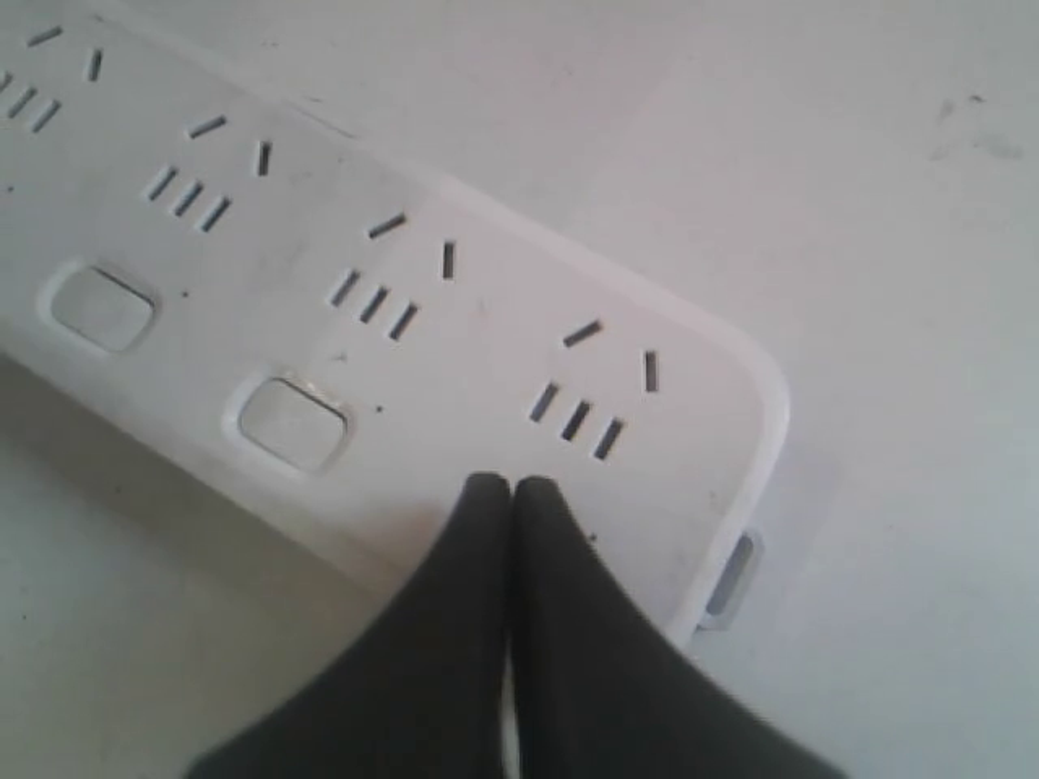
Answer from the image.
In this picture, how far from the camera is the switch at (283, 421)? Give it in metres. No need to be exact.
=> 0.12m
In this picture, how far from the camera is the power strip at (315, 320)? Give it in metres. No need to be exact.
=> 0.13m
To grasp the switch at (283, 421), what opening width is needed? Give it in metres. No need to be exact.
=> 0.01m
